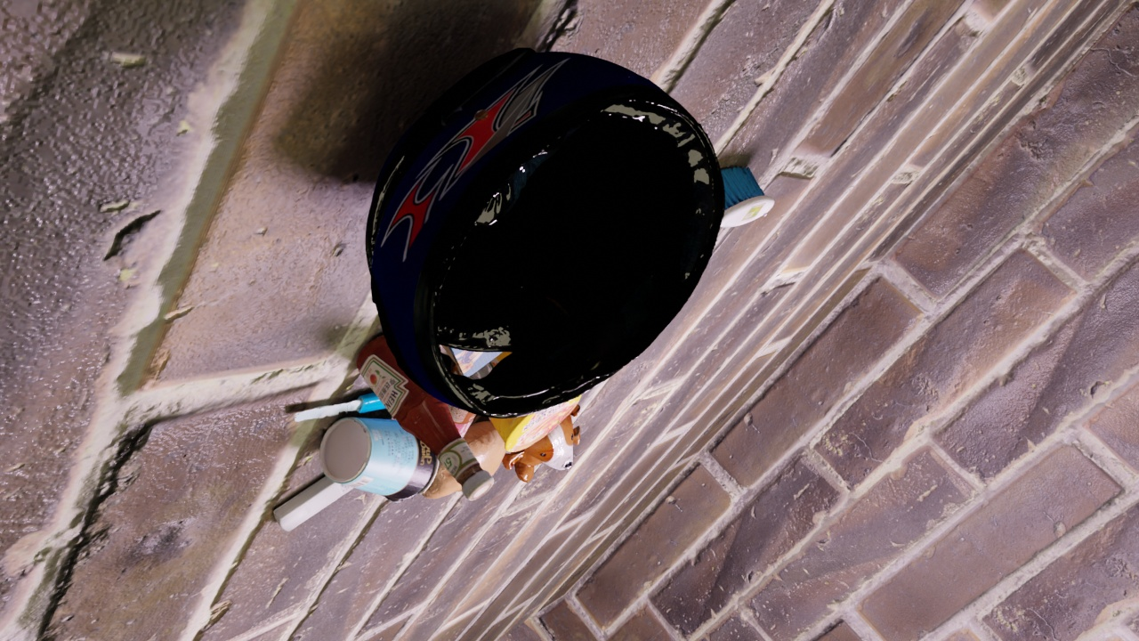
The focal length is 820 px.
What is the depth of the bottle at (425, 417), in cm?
87.6
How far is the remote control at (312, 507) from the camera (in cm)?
108.0
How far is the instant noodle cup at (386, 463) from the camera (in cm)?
100.7
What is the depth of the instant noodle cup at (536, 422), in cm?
116.6
